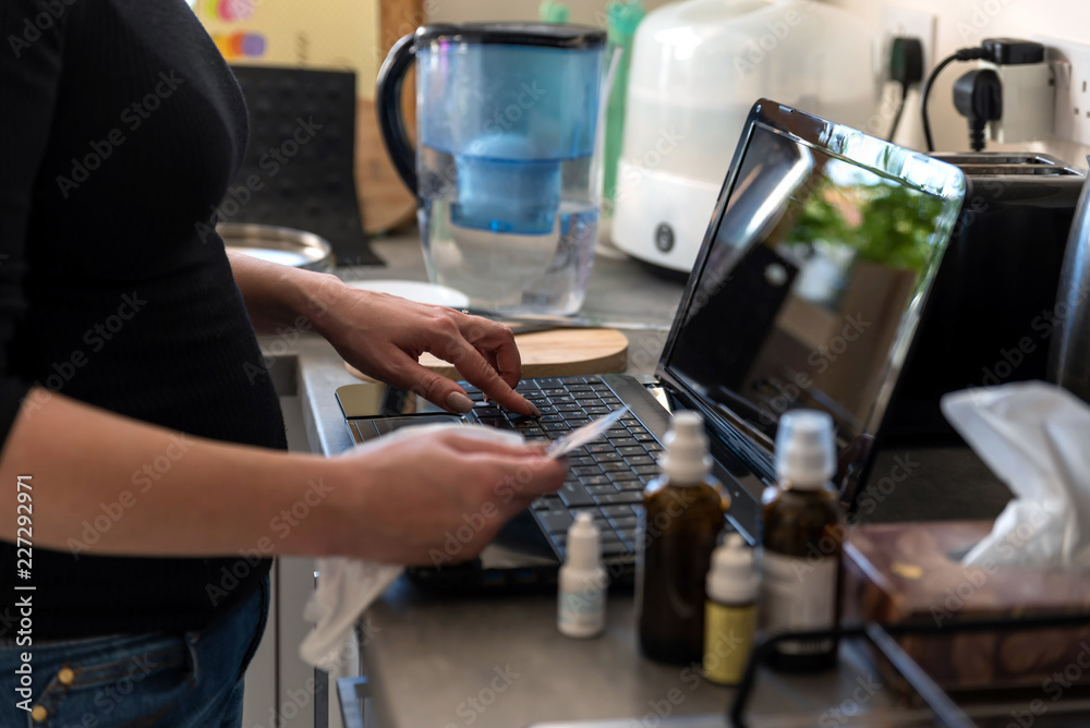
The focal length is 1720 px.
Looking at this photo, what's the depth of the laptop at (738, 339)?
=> The depth is 125.2 centimetres.
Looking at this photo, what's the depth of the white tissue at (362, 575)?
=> The depth is 98.5 centimetres.
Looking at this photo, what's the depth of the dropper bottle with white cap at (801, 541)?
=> The depth is 90.1 centimetres.
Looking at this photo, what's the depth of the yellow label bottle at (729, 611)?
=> The depth is 90.5 centimetres.
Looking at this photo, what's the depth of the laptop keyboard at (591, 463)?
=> The depth is 114.9 centimetres.
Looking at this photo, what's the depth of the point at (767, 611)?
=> The depth is 91.1 centimetres.
